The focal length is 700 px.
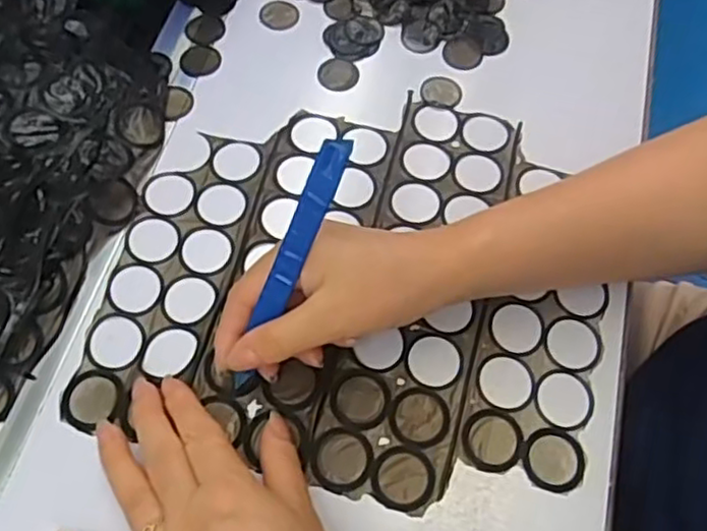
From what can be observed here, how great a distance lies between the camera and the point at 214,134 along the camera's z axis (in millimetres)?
452

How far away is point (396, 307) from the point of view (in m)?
0.34

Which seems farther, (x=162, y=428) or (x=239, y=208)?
(x=239, y=208)

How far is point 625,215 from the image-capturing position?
1.152 feet

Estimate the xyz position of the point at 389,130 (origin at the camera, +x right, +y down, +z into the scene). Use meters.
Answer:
(0.024, -0.089, 0.461)

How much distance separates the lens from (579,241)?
0.35m

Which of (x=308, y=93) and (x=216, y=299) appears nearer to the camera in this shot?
(x=216, y=299)

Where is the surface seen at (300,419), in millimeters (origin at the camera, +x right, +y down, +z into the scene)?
(-28, 83, 374)

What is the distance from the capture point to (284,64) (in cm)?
48.2

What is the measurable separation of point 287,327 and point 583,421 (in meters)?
0.17

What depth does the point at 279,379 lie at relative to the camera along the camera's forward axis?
1.244ft

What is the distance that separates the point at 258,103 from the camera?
46.6 cm

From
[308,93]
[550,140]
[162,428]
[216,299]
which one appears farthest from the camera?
[550,140]

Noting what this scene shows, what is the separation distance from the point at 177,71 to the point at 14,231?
0.530ft

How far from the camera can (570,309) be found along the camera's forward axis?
0.41 meters

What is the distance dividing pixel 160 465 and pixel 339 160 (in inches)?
6.73

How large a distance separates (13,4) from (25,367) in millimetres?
230

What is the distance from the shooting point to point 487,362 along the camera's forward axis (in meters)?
0.39

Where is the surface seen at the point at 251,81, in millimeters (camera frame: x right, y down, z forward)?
(-69, -124, 474)

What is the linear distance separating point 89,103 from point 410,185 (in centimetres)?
20.5

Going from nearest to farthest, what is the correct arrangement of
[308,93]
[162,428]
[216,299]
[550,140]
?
[162,428] → [216,299] → [308,93] → [550,140]

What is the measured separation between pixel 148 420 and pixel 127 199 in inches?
5.59
